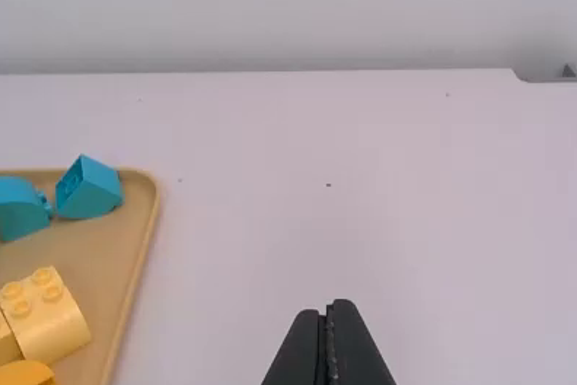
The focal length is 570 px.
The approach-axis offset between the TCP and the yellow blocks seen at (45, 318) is 15.0 centimeters.
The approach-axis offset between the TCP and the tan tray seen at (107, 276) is 19.9 centimeters.
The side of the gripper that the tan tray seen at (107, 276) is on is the left.
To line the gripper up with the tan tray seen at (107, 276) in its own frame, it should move 13.2 centimeters to the left and 15.8 centimeters down.
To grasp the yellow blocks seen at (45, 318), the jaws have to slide left.
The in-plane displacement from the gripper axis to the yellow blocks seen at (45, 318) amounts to 14.5 centimeters to the left and 14.5 centimeters down.
